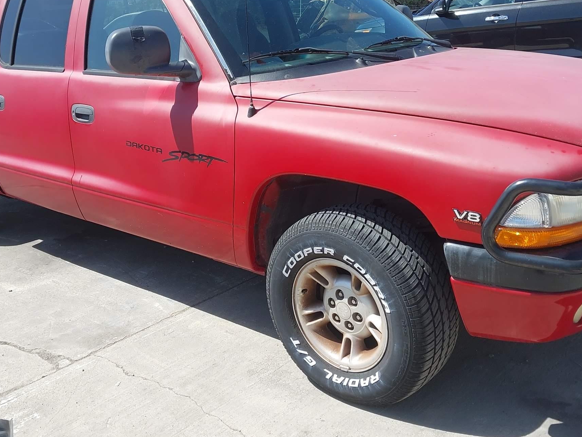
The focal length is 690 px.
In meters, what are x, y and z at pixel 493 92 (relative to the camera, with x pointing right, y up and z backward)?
(0.80, 0.49, -2.71)

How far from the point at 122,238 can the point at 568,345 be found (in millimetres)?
3232

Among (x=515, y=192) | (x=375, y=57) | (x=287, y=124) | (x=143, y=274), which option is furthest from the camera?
(x=143, y=274)

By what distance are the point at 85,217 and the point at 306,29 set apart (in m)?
1.72

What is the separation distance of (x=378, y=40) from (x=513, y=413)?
1958mm

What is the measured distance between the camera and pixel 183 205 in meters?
3.39

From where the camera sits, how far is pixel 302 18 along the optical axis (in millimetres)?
3564

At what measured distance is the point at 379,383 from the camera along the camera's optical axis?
2841mm

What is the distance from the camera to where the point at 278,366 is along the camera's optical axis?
3.39m

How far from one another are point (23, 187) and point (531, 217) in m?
3.28

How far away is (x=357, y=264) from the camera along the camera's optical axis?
2.72 metres

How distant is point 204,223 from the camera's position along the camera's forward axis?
10.9ft

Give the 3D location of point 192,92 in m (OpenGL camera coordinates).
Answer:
(-0.47, 0.60, -3.25)

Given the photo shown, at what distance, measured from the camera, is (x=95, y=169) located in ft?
12.5

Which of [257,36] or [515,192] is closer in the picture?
[515,192]

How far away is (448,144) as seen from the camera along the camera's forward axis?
8.06 feet

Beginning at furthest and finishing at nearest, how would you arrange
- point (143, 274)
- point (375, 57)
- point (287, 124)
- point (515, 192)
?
point (143, 274), point (375, 57), point (287, 124), point (515, 192)

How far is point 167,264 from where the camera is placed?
468cm

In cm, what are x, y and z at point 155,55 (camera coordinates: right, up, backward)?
(-62, 74, -311)

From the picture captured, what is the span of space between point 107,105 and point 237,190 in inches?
39.4

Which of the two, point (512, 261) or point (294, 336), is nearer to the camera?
point (512, 261)

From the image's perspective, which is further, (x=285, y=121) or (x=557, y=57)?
(x=557, y=57)

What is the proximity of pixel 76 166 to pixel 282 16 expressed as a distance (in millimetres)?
1454
